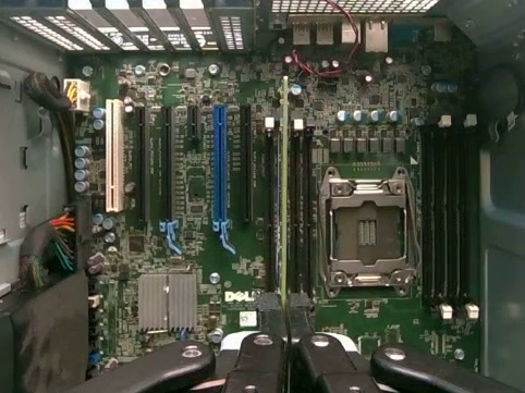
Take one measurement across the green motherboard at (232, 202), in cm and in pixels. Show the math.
Real span ≈ 28.0 cm
Edges: (92, 206), (445, 196)
Apparent span = √((445 - 92)² + (206 - 196)²) = 353 px
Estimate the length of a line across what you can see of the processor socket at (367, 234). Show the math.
Real span ≈ 8.3 cm
Edges: (367, 180), (367, 285)
Apparent span = 285 - 180 = 105 px
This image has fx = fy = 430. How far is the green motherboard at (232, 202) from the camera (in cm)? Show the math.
Depth = focal length × real span / apparent span = 430 × 28.0 / 353 = 34.1 cm
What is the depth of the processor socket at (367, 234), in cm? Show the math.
Depth = focal length × real span / apparent span = 430 × 8.3 / 105 = 34.0 cm
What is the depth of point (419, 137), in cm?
34.4
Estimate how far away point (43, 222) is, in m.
0.302
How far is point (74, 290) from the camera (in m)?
0.293
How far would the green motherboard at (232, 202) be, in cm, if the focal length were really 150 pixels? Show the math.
Depth = focal length × real span / apparent span = 150 × 28.0 / 353 = 11.9 cm
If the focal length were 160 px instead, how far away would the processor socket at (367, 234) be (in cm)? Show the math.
Depth = focal length × real span / apparent span = 160 × 8.3 / 105 = 12.6 cm
